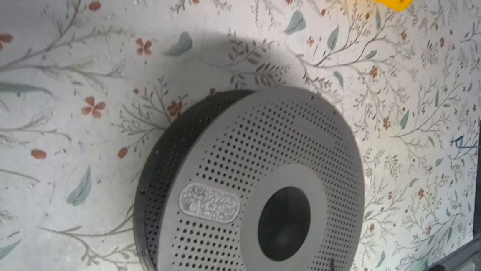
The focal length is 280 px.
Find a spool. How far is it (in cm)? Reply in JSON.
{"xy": [225, 159], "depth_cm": 18.4}
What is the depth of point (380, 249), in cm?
42.3
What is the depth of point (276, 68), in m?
0.287
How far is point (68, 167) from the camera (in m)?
0.191
